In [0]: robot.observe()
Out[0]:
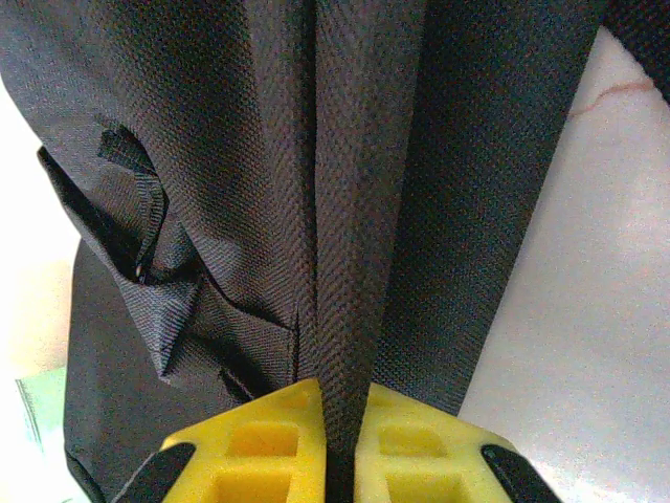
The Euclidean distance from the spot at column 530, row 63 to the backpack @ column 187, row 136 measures 8.6 centimeters.
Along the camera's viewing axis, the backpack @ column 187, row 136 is 11.4 centimeters out.
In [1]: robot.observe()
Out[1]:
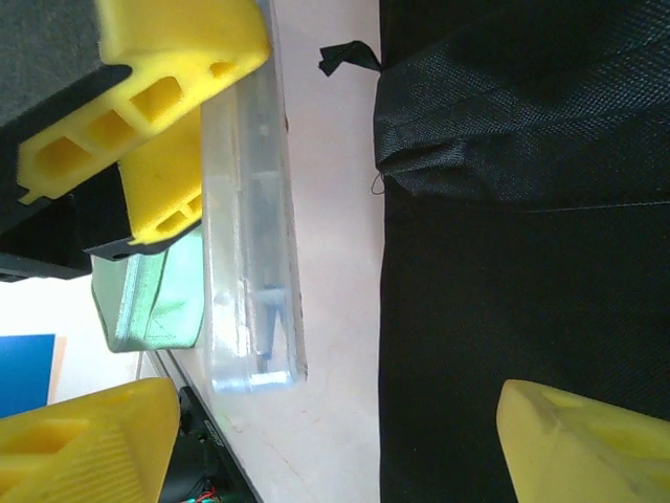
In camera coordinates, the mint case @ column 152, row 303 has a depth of 44.0 centimeters.
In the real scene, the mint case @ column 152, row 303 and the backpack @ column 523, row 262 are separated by 39.6 centimeters, point to point.
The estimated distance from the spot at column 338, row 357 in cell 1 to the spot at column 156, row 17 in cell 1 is 24.6 centimeters.
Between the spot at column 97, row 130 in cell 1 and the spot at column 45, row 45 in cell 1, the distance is 1.6 centimeters.
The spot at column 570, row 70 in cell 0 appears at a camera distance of 8.1 centimeters.
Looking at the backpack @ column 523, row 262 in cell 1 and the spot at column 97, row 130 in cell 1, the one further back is the backpack @ column 523, row 262 in cell 1.
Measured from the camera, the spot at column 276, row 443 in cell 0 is 7.2 centimeters away.
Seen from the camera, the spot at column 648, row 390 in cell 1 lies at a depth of 11.8 centimeters.
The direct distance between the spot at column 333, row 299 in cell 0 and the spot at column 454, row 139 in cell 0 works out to 5.0 centimeters.
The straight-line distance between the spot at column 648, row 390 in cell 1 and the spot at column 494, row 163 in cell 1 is 8.7 centimeters.
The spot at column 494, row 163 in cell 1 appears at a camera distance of 15.4 centimeters.
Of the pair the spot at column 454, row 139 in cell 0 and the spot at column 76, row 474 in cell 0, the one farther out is the spot at column 76, row 474 in cell 0.
